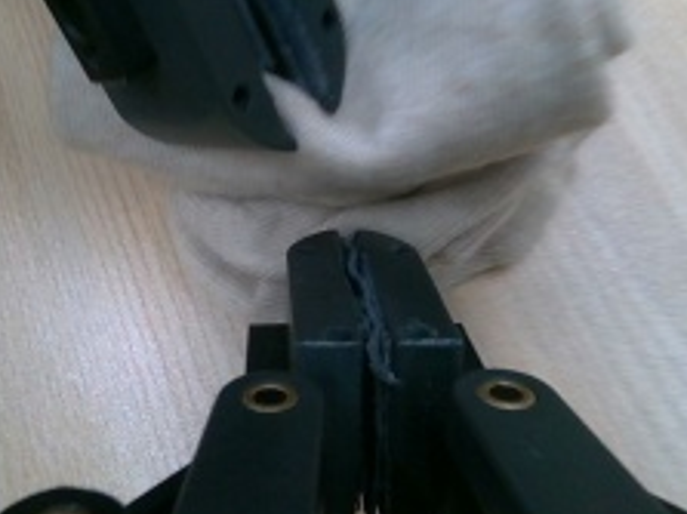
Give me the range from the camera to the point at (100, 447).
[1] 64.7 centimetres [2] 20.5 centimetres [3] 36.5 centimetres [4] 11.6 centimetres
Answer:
4
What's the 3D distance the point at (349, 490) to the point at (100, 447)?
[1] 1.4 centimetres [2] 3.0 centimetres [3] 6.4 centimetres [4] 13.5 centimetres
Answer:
3
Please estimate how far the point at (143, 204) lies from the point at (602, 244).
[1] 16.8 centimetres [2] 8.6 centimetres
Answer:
2
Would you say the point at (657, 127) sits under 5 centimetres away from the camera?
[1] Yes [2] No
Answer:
2
